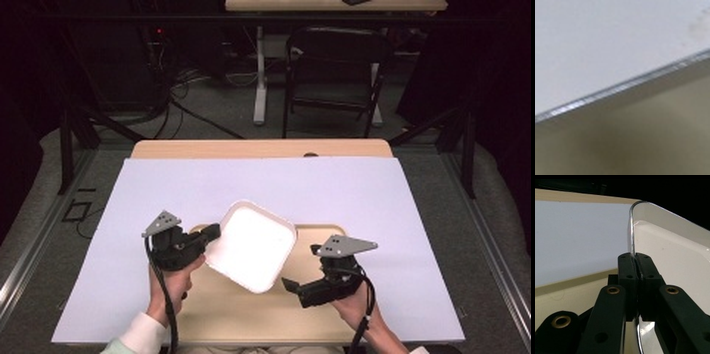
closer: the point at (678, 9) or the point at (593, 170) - The point at (678, 9)
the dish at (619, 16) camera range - 16 cm
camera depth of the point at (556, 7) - 18 cm
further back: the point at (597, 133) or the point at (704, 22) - The point at (597, 133)
